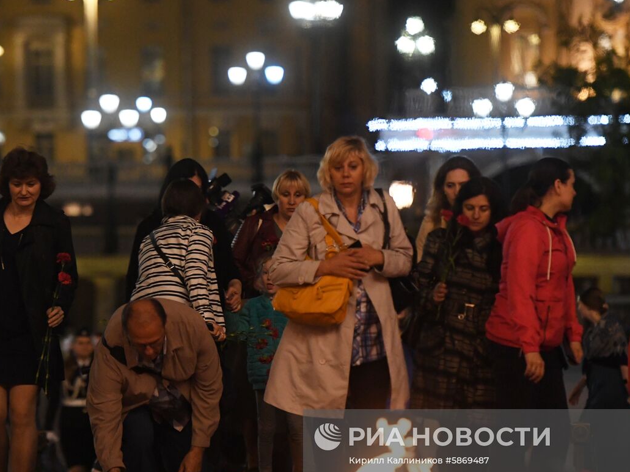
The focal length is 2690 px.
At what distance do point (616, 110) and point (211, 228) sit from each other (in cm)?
4037

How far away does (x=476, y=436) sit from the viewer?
547 inches

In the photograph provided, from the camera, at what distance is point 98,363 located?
40.9 ft

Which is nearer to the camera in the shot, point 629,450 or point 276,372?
point 276,372

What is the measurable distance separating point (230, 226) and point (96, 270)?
57.6m

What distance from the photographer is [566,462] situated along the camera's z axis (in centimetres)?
1699

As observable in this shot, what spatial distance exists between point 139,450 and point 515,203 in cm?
294

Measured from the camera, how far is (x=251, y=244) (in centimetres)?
1737

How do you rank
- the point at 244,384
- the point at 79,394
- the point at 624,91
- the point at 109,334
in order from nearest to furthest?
1. the point at 109,334
2. the point at 244,384
3. the point at 79,394
4. the point at 624,91

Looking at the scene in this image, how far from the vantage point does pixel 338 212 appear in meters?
13.5

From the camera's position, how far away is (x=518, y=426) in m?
13.9

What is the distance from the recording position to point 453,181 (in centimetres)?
1666

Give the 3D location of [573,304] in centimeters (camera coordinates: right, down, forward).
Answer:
(135, 36, 1409)

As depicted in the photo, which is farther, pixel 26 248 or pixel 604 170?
pixel 604 170

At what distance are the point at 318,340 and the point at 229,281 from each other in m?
2.53

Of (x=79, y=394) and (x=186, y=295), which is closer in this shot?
(x=186, y=295)

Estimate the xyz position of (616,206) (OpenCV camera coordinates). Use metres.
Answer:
(6.47, -0.64, 57.75)

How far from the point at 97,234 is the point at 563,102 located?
22082 mm

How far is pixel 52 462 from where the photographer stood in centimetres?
2203

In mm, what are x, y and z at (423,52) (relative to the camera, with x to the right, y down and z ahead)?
(2598, -4419, 64584)

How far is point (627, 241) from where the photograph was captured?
7792 centimetres

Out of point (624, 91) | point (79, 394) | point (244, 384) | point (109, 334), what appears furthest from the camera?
point (624, 91)

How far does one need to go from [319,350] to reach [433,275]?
135cm
